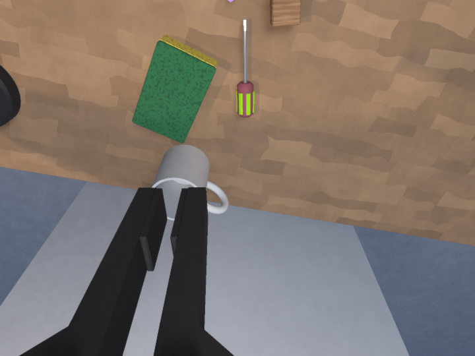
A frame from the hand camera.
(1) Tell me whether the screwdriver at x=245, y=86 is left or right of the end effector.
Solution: right
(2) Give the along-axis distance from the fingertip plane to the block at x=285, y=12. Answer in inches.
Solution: 10.2
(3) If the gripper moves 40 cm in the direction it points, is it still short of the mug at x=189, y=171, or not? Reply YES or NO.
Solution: NO
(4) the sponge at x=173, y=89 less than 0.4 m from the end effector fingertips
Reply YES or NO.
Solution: YES
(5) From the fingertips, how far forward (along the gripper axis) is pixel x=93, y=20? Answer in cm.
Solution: 29.0
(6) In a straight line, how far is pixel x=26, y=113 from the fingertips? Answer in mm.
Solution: 390
